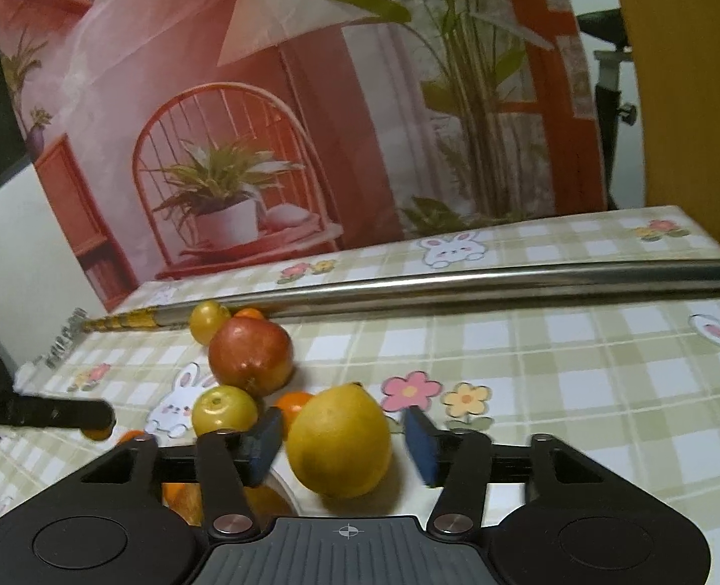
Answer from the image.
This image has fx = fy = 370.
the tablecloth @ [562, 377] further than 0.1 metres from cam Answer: yes
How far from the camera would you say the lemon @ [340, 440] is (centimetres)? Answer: 16.8 centimetres
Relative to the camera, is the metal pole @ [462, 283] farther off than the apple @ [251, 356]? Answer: yes
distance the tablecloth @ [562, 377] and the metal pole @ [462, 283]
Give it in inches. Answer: 4.6 inches
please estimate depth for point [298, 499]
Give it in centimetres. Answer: 19.3 centimetres
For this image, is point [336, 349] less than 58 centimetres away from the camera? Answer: yes
